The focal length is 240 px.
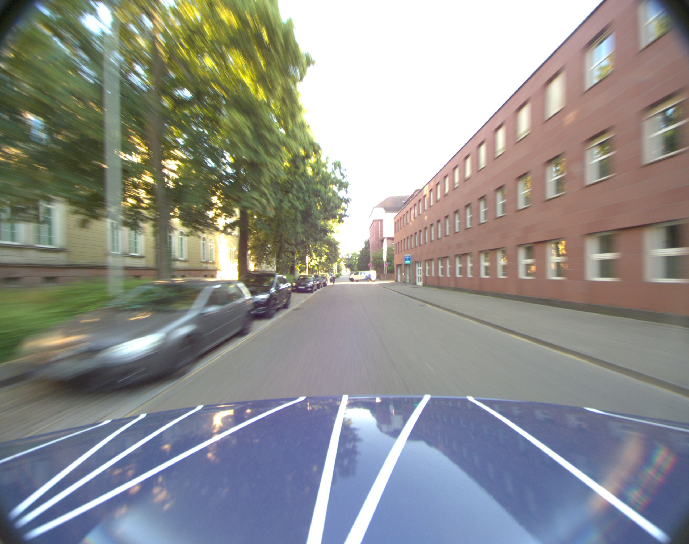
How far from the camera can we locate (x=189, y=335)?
390 centimetres

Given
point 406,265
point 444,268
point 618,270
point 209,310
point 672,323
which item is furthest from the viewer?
point 406,265

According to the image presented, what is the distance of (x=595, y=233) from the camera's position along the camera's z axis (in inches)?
293

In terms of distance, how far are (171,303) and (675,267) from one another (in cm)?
1181

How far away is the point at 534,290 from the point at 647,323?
3808 millimetres

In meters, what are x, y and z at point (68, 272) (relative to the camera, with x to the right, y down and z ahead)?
(-18.27, -0.17, 15.95)

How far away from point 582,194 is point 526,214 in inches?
91.8

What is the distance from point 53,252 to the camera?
1522 cm

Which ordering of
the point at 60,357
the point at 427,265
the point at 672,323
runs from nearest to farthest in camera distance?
the point at 60,357, the point at 672,323, the point at 427,265

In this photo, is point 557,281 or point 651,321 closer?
point 651,321

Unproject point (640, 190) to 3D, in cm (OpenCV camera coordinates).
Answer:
(771, -220, 633)

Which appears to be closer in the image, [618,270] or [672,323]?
[672,323]

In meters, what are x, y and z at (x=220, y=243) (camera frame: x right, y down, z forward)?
(-18.83, -4.73, 36.45)

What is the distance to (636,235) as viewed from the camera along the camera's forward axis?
652 cm

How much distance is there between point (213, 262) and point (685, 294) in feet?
127

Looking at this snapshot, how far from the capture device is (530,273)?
1079 centimetres

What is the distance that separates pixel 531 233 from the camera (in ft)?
32.7

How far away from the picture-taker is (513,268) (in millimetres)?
11063

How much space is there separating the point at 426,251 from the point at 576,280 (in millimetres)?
14465

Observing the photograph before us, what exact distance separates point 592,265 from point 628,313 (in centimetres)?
172

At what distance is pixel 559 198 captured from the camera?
8914 millimetres

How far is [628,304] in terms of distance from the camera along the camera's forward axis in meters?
6.71

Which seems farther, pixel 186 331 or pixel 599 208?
pixel 599 208
